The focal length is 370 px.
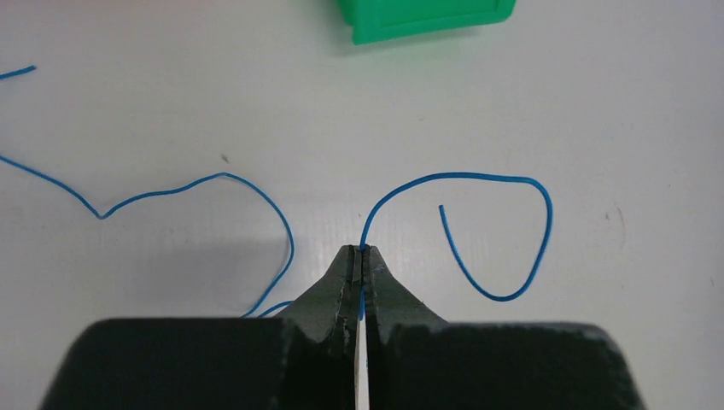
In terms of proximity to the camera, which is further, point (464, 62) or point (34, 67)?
point (464, 62)

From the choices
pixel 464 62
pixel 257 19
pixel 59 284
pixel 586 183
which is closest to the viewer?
pixel 59 284

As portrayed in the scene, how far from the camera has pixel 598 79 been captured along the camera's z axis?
32.5 cm

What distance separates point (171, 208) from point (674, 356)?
0.422 m

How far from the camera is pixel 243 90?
23.5cm

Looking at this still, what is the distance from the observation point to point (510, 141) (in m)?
0.290

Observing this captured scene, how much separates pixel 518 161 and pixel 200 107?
234mm

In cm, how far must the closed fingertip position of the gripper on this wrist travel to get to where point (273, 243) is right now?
9.8

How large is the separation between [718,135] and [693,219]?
9.9 cm

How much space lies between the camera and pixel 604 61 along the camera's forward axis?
1.082 ft

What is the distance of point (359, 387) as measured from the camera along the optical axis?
8.4 cm

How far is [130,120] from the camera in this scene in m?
0.214

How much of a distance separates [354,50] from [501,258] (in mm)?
186

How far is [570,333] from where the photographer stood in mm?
32

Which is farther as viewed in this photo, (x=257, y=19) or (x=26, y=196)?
(x=257, y=19)

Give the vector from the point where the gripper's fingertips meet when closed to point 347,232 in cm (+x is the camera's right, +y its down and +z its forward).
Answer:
(-0.9, -0.3, 9.5)

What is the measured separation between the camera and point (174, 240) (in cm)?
21.4

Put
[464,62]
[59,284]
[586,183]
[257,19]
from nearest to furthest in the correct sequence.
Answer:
[59,284]
[257,19]
[464,62]
[586,183]

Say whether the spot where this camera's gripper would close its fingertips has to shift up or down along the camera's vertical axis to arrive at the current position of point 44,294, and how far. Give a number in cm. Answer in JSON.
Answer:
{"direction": "down", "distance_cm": 2.6}

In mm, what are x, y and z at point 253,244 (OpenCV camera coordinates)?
(-67, 22, 227)

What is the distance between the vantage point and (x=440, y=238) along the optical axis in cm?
26.4

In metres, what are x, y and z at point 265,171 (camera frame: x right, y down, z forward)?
(-0.061, -0.024, 0.234)

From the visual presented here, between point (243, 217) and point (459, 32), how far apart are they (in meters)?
0.216

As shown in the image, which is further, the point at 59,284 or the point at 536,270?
the point at 536,270

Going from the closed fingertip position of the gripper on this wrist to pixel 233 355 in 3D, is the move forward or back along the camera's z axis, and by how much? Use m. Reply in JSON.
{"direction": "back", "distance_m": 0.118}

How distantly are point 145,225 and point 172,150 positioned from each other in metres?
0.046

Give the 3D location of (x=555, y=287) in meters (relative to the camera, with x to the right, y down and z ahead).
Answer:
(0.153, 0.062, 0.289)
